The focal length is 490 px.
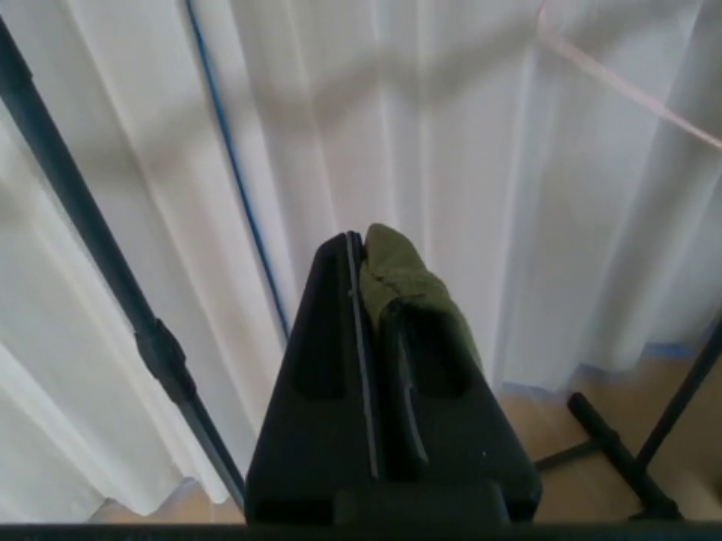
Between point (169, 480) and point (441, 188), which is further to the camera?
point (169, 480)

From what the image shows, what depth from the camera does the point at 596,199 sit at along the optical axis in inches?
33.43

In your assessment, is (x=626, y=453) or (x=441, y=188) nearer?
(x=441, y=188)

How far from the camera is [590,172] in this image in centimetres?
81.7

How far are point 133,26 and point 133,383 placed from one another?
65.0 centimetres

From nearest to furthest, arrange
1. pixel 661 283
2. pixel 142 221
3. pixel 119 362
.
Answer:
pixel 142 221 → pixel 119 362 → pixel 661 283

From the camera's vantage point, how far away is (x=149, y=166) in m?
0.61

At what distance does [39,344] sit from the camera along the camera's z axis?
0.70 meters

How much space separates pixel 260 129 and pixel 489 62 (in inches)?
12.02

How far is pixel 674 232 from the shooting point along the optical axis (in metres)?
0.95

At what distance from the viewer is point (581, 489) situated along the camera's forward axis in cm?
109.1

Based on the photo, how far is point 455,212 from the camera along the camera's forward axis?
80.1 cm

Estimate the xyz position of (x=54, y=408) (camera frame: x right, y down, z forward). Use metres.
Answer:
(-0.514, 0.232, 0.773)

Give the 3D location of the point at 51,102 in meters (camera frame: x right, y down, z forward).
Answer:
(-0.334, -0.182, 0.497)

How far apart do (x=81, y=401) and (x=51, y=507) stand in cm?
40.2

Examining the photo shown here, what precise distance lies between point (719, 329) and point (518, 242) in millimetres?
322

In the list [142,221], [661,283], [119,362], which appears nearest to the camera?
[142,221]

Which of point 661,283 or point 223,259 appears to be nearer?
point 223,259

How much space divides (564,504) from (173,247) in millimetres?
973

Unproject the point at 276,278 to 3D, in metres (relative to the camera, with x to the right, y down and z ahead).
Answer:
(-0.128, 0.012, 0.722)

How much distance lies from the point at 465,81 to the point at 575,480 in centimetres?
91.6

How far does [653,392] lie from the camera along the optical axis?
1246mm

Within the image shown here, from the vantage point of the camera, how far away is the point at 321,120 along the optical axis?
634 mm
